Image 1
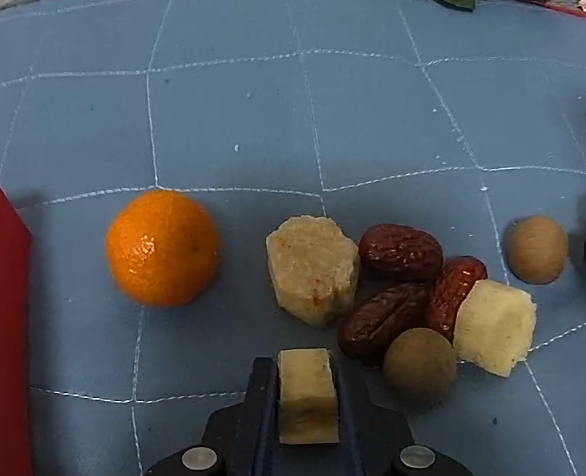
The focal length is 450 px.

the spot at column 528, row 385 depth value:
127 mm
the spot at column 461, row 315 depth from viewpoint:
126 mm
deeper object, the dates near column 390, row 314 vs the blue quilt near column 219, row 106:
the blue quilt
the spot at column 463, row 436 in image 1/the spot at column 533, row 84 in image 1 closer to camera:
the spot at column 463, row 436 in image 1
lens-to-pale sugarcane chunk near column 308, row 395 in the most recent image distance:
105 mm
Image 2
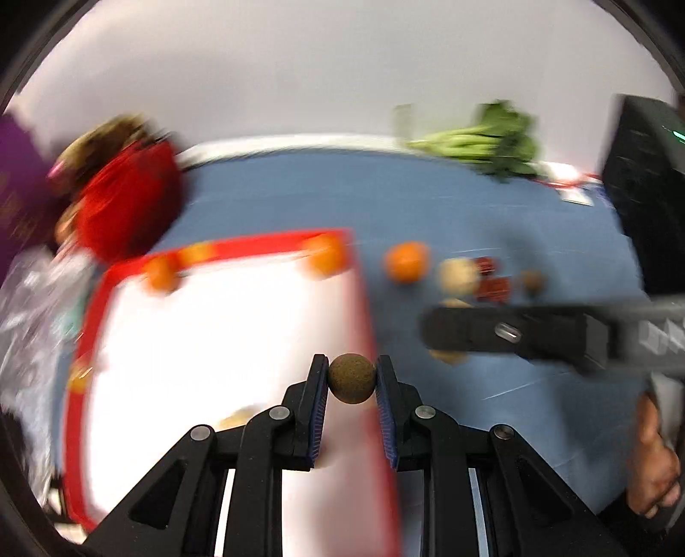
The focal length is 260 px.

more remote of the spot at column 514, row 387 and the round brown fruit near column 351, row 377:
the spot at column 514, row 387
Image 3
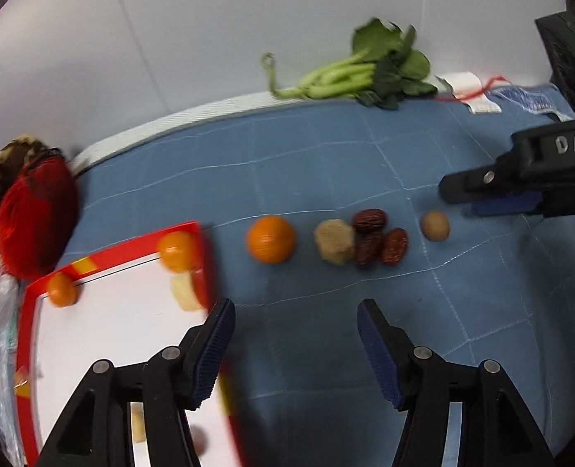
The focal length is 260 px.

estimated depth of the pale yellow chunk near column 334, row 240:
177 mm
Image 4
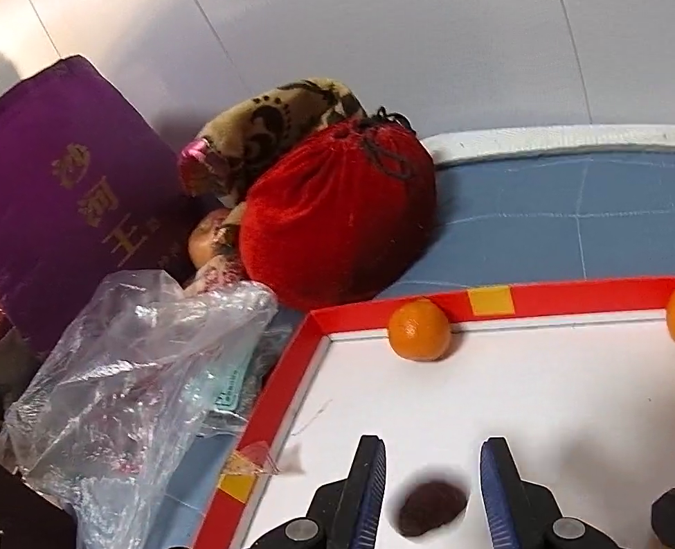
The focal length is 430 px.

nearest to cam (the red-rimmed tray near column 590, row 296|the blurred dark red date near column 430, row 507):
the blurred dark red date
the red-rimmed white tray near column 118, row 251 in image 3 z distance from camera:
188 mm
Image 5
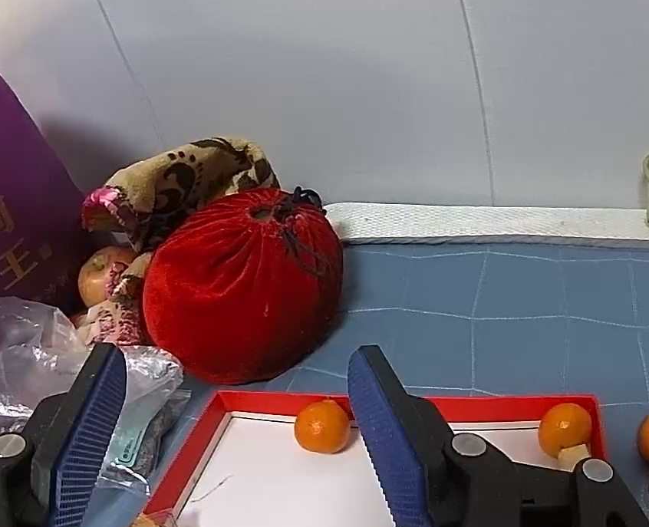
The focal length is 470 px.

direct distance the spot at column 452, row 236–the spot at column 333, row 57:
199 mm
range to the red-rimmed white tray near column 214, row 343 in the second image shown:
182 mm
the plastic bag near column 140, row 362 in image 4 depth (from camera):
300 mm
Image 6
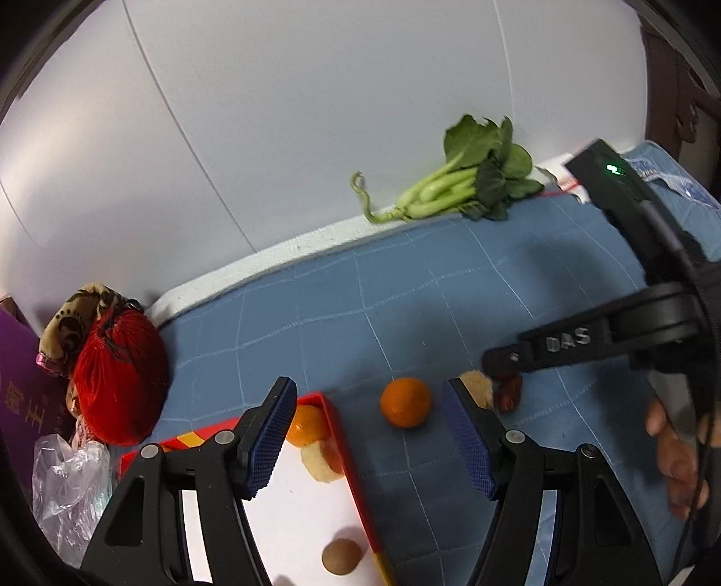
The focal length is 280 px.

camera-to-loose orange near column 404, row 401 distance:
168 mm
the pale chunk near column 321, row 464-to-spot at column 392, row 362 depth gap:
64 mm
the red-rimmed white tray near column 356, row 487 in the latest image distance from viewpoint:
146 mm
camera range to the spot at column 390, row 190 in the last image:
325 mm
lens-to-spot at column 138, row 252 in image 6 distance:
297 mm
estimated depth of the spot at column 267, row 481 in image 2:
50 mm
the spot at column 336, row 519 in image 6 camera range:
142 mm
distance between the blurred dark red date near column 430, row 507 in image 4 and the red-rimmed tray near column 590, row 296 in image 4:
138 mm
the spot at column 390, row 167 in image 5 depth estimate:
473 mm
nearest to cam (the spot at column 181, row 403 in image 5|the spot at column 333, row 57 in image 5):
the spot at column 181, row 403 in image 5
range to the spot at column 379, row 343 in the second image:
193 mm
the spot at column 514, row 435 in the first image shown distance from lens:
118 mm
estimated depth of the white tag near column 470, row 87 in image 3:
262 mm
